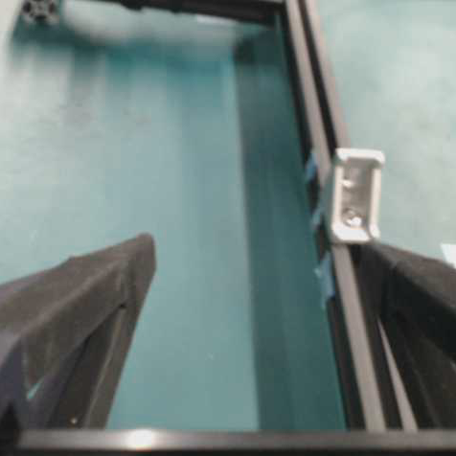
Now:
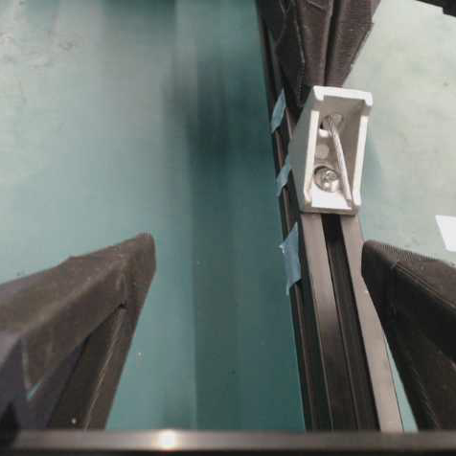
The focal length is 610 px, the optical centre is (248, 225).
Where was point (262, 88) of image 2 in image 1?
[295, 147]
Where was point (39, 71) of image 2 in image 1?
[120, 142]
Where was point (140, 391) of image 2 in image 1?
[215, 383]
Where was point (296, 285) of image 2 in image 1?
[330, 300]
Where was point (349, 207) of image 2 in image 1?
[368, 238]
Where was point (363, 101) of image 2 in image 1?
[376, 159]
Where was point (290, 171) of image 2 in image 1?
[321, 213]
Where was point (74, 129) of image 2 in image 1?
[150, 187]
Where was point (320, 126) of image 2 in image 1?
[344, 178]
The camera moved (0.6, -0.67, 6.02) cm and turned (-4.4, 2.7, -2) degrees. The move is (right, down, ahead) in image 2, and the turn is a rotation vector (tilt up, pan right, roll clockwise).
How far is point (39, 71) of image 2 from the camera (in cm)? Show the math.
Same point in image 1: (120, 142)
Lens distortion: small
Corrected for the turn = (120, 142) rotated by (4.4, -2.7, 2) degrees = (92, 87)
Shift in x = 92 - 39 = 53 px
Pixels from centre = 92 - 248 = -156 px
Depth = (focal length * move right - pixels from centre * move ahead) / shift = (610 * 0.6 - (-156) * 6.02) / 53 = (366 - (-939.12)) / 53 = 1305.12 / 53 = 24.6 cm
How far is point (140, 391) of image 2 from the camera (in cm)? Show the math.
Same point in image 1: (215, 383)
Lens distortion: small
Corrected for the turn = (215, 383) rotated by (4.4, -2.7, 2) degrees = (182, 333)
Shift in y = 333 - 391 = -58 px
Pixels from centre = 333 - 225 = 108 px
Depth = (focal length * move down - pixels from centre * move ahead) / shift = (610 * (-0.67) - 108 * 6.02) / (-58) = (-408.7 - 650.16) / (-58) = -1058.86 / (-58) = 18.3 cm
